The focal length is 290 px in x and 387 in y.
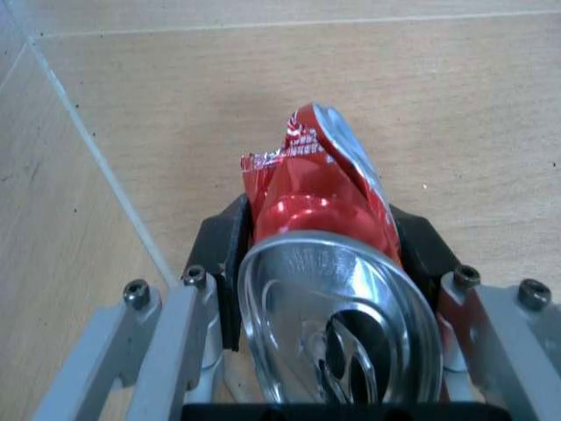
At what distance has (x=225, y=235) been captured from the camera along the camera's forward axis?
0.11 metres

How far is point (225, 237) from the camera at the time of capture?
0.355ft
